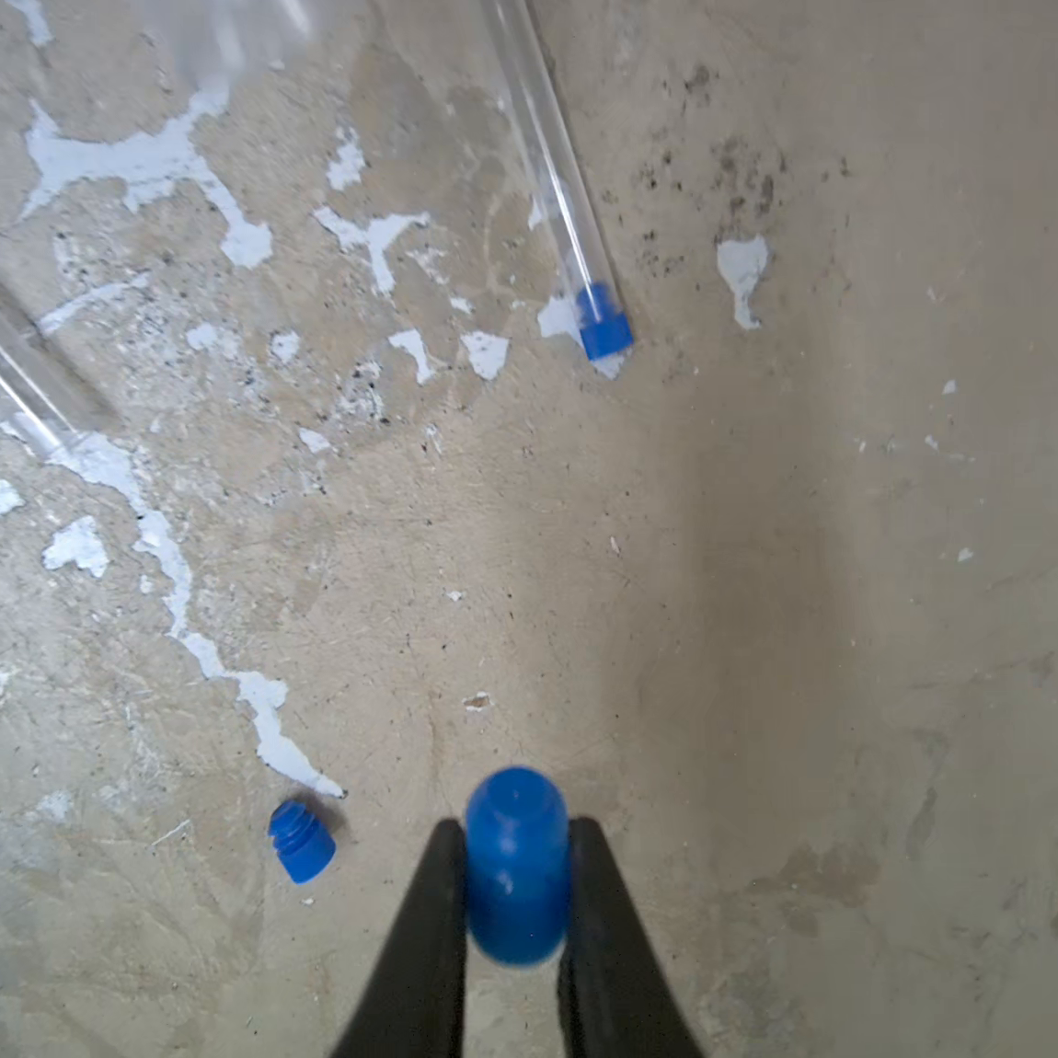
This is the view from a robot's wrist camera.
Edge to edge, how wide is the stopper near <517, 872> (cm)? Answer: Around 1.4 cm across.
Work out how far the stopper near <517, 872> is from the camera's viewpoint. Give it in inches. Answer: I'd estimate 3.1 in.
